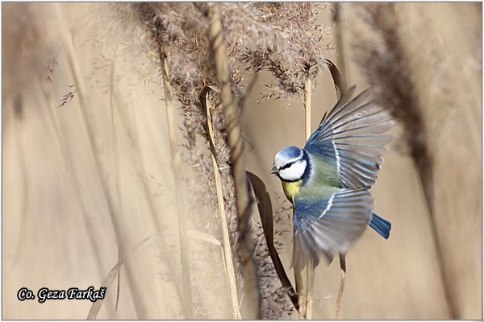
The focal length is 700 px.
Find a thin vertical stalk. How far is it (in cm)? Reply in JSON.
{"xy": [236, 161], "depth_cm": 54.5}
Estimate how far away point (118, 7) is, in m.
0.577
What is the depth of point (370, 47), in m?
0.665
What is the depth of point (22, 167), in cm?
69.7
